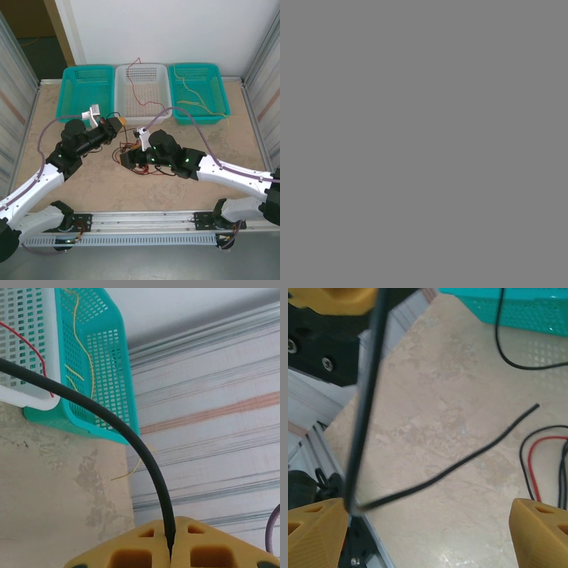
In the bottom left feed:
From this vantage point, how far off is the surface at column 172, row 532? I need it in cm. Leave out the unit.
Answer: 7.7
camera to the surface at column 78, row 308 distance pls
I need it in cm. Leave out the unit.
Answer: 63.4
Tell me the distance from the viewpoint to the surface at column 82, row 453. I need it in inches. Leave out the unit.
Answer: 23.0
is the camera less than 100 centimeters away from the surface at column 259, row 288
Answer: yes
